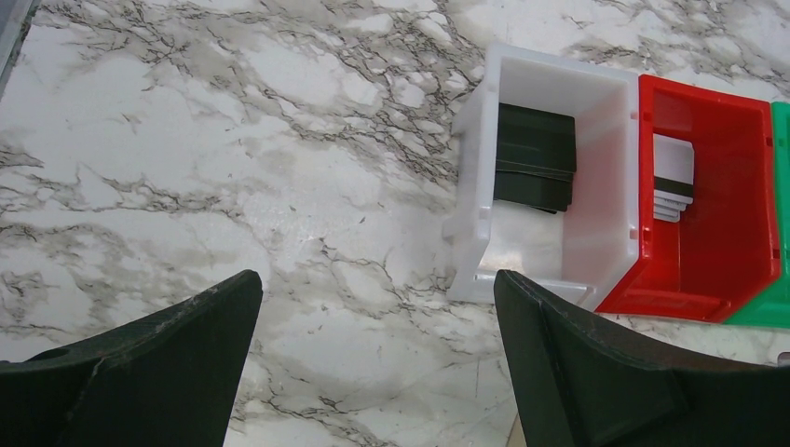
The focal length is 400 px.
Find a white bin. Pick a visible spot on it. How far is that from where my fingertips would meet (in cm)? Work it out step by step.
Where the fingertips would meet: pixel (379, 279), depth ≈ 14.9 cm
White bin: pixel (571, 249), depth ≈ 33.9 cm
Forward = object depth - fingertip depth = 33.9 - 14.9 = 19.0 cm
Right of the fingertips ≈ 15.2 cm
Down from the fingertips ≈ -0.1 cm
Distance = √(forward² + right² + down²) = √(19.0² + 15.2² + (-0.1)²) = 24.3 cm
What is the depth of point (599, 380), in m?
0.075
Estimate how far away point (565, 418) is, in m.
0.090
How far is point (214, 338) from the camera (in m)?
0.109
